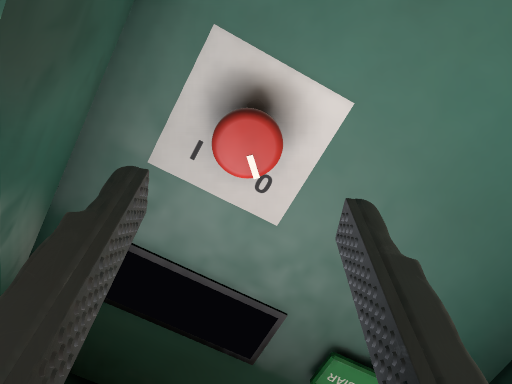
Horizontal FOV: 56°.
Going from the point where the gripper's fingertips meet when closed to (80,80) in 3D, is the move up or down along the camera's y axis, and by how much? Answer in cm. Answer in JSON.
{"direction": "up", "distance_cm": 5.0}

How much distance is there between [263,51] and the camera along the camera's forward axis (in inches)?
9.02

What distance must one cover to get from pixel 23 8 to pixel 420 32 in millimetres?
176

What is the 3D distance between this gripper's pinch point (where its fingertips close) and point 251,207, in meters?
0.09

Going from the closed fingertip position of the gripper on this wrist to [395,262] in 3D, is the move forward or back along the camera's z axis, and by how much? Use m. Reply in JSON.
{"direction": "back", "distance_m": 0.040}

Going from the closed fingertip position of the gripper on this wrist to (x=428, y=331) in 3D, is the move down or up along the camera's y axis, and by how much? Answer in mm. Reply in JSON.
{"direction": "down", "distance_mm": 26}

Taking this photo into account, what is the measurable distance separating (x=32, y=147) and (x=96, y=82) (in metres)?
0.06

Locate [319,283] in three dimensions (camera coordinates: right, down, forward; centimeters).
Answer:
(3.7, 5.4, 28.1)

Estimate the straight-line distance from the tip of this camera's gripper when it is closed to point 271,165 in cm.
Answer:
6.3

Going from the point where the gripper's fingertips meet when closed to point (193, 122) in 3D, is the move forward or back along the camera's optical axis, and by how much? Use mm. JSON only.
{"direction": "forward", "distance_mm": 75}

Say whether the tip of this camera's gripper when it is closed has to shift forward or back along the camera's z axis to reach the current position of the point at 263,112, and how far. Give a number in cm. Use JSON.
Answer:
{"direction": "forward", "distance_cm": 5.5}

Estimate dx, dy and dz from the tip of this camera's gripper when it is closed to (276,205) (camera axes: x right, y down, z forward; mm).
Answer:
(15, 3, 93)

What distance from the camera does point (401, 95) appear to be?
23.7 cm

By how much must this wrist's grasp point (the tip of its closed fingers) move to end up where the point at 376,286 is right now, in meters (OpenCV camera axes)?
(0.034, 0.019, -0.047)

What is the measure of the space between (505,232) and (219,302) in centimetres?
16.7

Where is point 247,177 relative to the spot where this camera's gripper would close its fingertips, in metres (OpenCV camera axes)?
(0.000, -0.011, 0.063)

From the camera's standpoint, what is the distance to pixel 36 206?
228mm

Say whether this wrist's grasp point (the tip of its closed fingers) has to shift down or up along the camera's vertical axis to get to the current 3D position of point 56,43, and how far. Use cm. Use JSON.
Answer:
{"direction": "up", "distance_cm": 5.0}

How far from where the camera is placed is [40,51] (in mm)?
137

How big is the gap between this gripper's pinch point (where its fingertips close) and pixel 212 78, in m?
0.09
